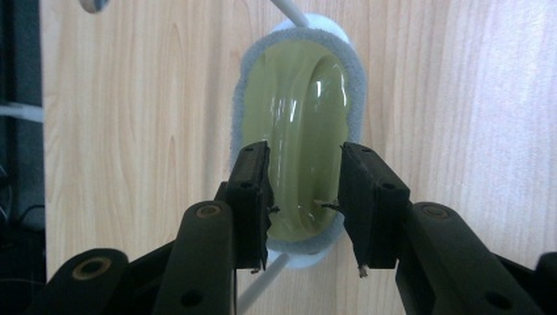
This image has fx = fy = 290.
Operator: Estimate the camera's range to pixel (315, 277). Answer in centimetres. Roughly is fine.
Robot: 22 centimetres
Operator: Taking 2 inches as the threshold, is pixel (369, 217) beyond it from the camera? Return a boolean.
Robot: true
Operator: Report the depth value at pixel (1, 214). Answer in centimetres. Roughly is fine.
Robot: 138 centimetres
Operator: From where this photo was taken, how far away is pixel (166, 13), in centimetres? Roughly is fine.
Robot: 25 centimetres
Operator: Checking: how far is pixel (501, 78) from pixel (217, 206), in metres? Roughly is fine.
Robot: 0.18 metres
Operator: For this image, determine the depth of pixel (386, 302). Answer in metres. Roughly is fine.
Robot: 0.21 metres
